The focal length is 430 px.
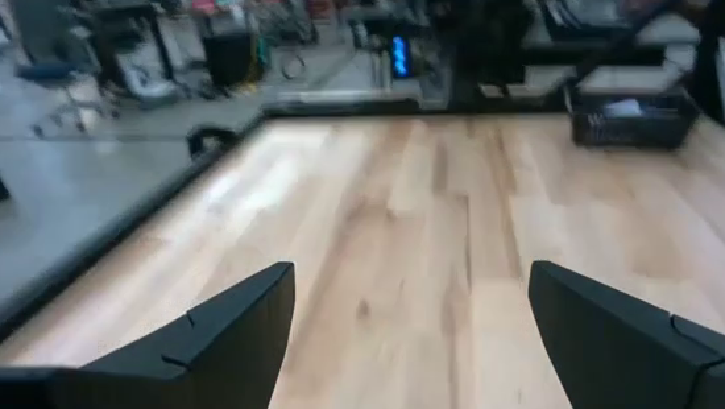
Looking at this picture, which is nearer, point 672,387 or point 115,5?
point 672,387

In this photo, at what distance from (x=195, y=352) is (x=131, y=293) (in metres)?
0.38

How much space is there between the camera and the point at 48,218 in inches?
97.66

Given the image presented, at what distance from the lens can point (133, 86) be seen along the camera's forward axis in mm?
4294

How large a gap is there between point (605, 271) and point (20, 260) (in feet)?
8.47

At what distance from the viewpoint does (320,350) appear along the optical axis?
30.8 cm

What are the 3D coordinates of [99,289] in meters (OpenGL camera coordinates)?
(-0.241, -0.078, -0.397)

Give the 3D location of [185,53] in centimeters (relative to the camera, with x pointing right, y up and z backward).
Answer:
(-204.3, 174.4, -496.5)

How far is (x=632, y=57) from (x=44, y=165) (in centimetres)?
374.3

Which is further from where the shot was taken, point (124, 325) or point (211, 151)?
point (211, 151)

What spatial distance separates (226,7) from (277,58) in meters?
0.83

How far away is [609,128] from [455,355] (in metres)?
0.42

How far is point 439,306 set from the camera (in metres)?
0.33

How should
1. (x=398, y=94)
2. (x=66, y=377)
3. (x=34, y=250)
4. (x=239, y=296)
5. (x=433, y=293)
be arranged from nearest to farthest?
1. (x=66, y=377)
2. (x=239, y=296)
3. (x=433, y=293)
4. (x=398, y=94)
5. (x=34, y=250)

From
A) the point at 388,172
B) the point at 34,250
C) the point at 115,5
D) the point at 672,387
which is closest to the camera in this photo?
the point at 672,387

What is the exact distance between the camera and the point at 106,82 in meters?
4.18

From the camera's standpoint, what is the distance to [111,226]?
1.535 ft

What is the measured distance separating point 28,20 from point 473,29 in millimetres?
4513

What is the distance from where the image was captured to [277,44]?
5.32 metres

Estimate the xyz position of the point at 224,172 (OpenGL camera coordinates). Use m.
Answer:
(-0.192, 0.045, -0.605)

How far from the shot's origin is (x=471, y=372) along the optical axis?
278mm

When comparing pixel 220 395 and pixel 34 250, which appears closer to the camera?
pixel 220 395

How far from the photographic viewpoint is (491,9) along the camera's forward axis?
25.42 inches
